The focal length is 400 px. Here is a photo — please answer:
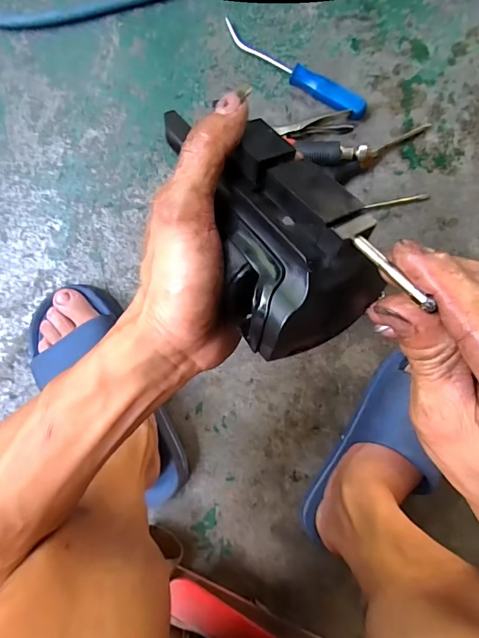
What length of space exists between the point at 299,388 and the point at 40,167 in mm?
425

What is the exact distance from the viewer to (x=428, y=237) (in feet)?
1.695

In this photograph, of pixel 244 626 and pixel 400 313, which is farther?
pixel 244 626

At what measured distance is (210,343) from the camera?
21.9 cm

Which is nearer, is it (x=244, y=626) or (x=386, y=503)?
(x=386, y=503)

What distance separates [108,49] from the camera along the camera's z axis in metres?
0.489

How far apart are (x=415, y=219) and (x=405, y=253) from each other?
397 mm

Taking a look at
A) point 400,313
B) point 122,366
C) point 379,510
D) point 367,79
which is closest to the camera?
point 400,313

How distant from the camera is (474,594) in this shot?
23.8 centimetres

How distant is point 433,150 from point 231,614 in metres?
0.607

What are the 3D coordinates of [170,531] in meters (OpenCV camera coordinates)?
(-0.087, 0.269, 0.508)

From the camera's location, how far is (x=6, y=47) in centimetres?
49.6

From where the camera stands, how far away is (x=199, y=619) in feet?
1.487

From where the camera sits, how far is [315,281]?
0.182 m

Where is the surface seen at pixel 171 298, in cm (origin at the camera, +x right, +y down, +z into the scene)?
(-3.3, -1.0, 19.4)

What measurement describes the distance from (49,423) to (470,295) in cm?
20.1

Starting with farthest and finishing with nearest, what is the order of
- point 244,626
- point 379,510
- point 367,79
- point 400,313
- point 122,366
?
point 367,79
point 244,626
point 379,510
point 122,366
point 400,313

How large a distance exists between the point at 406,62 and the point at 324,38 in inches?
4.15

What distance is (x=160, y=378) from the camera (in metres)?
0.215

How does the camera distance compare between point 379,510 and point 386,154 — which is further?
point 386,154

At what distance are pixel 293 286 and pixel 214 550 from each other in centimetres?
45.6

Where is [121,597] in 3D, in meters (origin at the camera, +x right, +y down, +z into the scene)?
(-0.061, 0.145, 0.209)

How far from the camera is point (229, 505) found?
51.1 cm
